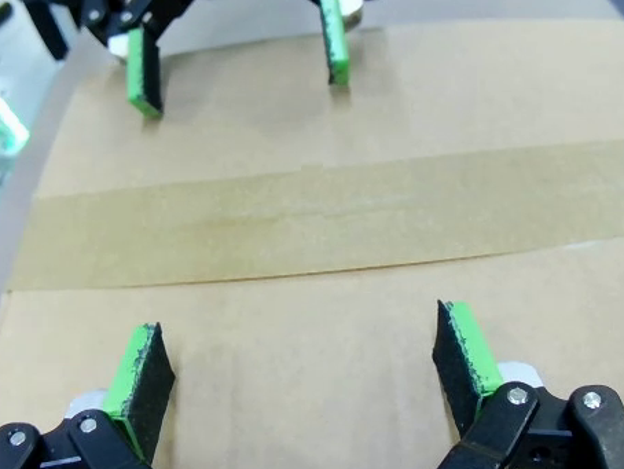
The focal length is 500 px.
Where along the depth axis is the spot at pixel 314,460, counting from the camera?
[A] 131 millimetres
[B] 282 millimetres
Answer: [A] 131 millimetres
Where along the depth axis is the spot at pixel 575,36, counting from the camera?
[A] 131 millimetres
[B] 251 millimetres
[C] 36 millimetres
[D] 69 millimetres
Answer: [B] 251 millimetres
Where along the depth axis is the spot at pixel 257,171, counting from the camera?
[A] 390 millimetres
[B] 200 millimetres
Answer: [B] 200 millimetres
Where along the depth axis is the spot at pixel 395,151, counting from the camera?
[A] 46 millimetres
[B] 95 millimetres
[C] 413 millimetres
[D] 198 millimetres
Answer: [D] 198 millimetres
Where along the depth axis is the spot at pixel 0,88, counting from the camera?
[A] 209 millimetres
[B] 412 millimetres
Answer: [B] 412 millimetres
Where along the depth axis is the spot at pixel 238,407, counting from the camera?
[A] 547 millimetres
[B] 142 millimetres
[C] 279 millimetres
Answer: [B] 142 millimetres
